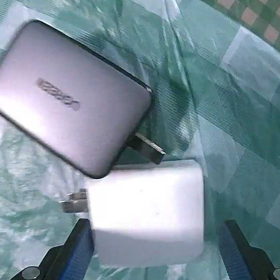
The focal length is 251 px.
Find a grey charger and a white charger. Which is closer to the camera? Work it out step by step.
Grey charger: at (67, 98), depth: about 8.7 cm
White charger: at (148, 215), depth: about 10.7 cm
Compare the depths: 8.7 < 10.7
Closer to the camera: grey charger
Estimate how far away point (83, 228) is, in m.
0.103
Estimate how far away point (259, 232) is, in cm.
14.2
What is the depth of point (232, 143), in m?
0.132
